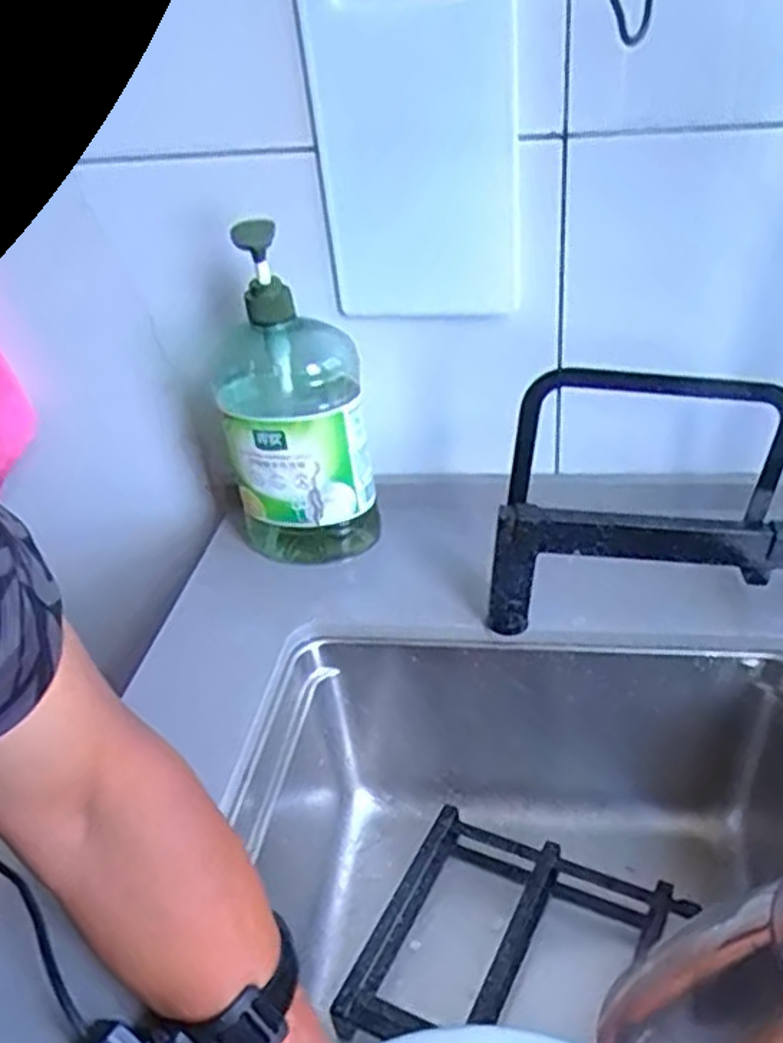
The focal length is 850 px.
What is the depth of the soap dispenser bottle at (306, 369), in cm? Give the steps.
Edges: (265, 217), (311, 565)
Real span ≈ 29.0 cm
Span in pixels = √((311 - 265)² + (565 - 217)²) = 351 px
Depth = focal length · real span / span in pixels = 850 · 29.0 / 351 = 70.2 cm
